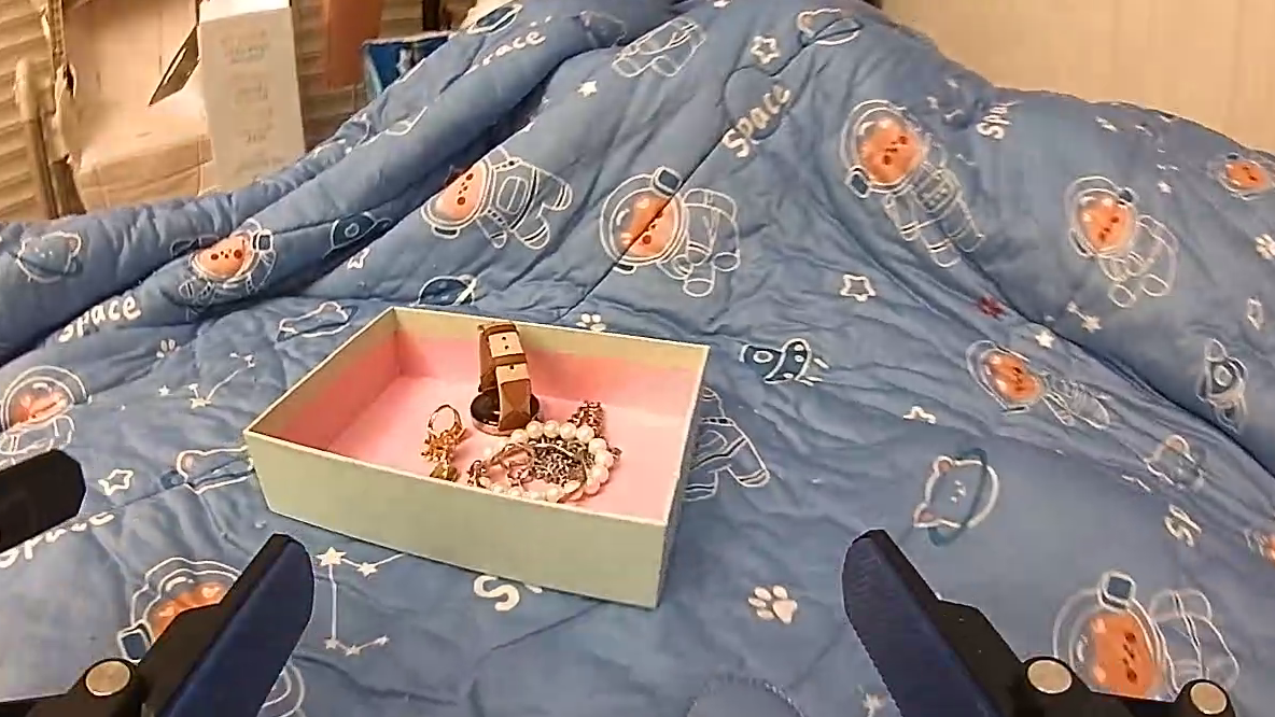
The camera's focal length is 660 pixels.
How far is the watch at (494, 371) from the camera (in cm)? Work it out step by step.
Physical size: about 6.0 cm
Endpoints: (482, 326), (511, 433)
Size in the image = sqrt((511 - 482)^2 + (433 - 326)^2) = 111 px
Depth = focal length * physical size / size in the image = 660 * 6.0 / 111 = 35.7 cm
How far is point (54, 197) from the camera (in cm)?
107.0
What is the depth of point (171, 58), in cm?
120.0
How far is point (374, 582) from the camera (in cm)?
26.7
